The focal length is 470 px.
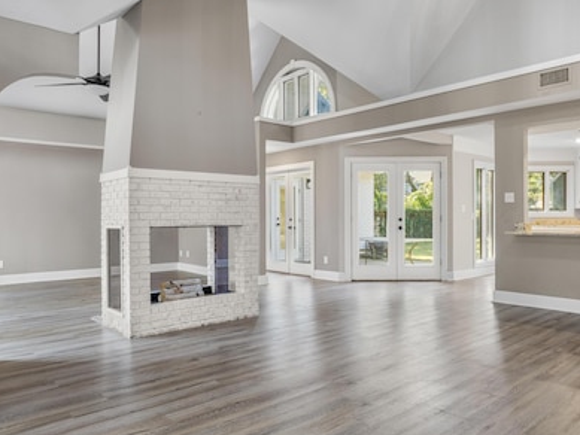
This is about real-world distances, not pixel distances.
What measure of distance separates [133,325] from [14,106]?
5636 millimetres

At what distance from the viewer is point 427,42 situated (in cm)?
600

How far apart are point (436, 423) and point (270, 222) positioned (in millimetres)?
7430

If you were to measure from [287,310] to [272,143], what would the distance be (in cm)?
372

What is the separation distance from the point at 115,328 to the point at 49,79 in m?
3.98

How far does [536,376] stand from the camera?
3.18m

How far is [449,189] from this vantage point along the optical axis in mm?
7796

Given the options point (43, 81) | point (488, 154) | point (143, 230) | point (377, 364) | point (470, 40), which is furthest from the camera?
point (488, 154)

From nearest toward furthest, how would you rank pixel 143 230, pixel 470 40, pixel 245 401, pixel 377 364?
pixel 245 401, pixel 377 364, pixel 143 230, pixel 470 40

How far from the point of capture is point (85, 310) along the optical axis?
19.8ft

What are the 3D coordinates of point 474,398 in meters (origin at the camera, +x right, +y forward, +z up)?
(1.14, 2.82, -1.11)

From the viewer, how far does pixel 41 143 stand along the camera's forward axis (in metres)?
8.89

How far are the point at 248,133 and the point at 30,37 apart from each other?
2147 millimetres

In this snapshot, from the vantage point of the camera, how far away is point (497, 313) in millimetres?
5171

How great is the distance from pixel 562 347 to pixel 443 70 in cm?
389

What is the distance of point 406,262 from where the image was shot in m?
7.96

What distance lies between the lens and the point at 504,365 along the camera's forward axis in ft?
11.2

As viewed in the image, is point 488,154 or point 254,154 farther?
point 488,154

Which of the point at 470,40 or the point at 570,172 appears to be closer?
the point at 470,40

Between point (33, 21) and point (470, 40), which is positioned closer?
point (33, 21)

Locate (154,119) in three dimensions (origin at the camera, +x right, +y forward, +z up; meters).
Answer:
(-1.28, 4.65, 0.94)

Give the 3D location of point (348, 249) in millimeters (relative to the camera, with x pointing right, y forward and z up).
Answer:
(1029, 8107, -551)

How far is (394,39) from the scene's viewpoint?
5.97 meters
